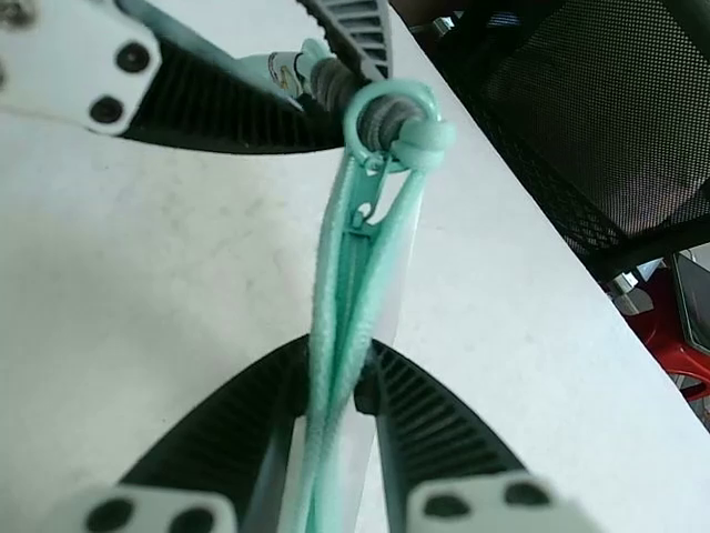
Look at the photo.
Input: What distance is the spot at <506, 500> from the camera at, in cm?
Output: 7.8 centimetres
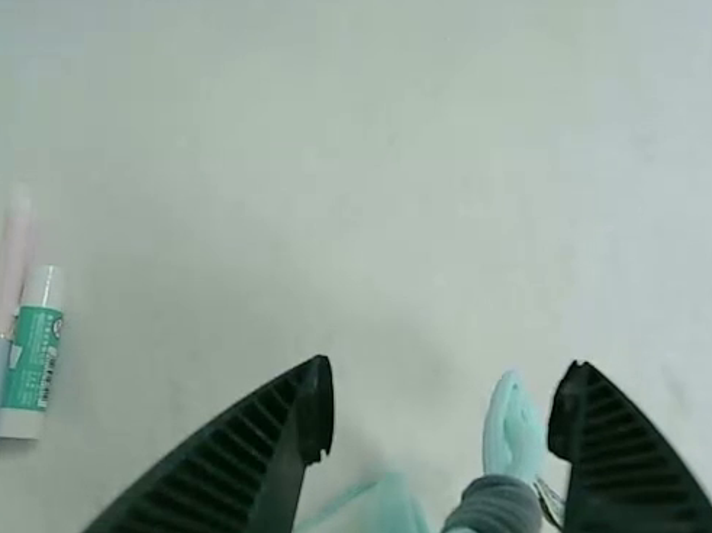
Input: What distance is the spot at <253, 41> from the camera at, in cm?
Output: 34.2 centimetres
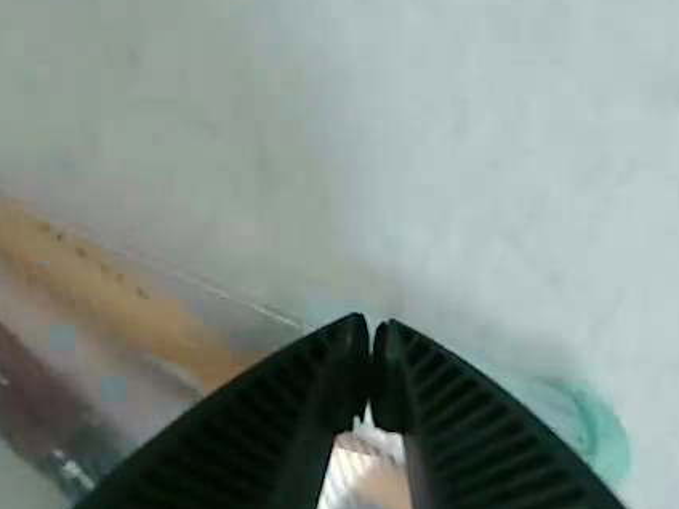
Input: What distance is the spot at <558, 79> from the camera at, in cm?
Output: 16.0 centimetres
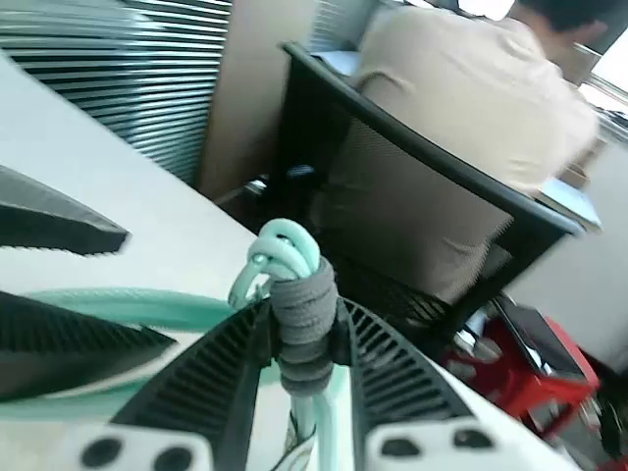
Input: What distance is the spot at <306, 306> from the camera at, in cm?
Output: 12.7 centimetres
